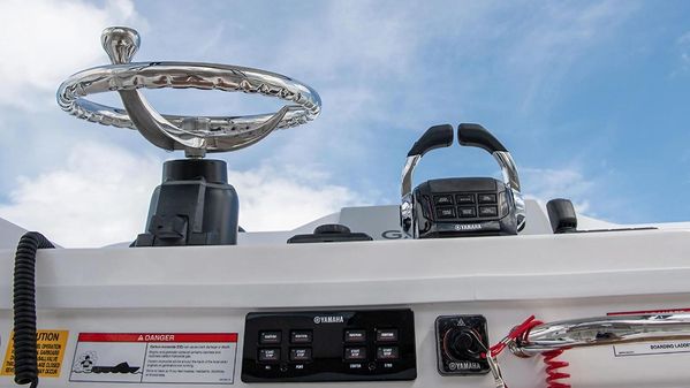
What is the true length of the black plastic housing at pixel <330, 345>, not its size in pixels in millimeters? Just the number.
=> 215
Could you tell me the width of the yamaha throttle control at pixel <461, 191> in millimeters? Just the number.
=> 168
width of the coiled black cable at pixel <25, 307> in millimeters? Just the number.
=> 27
What length does the warning decal sticker at pixel <156, 357> have in millimeters? Just the number.
=> 212
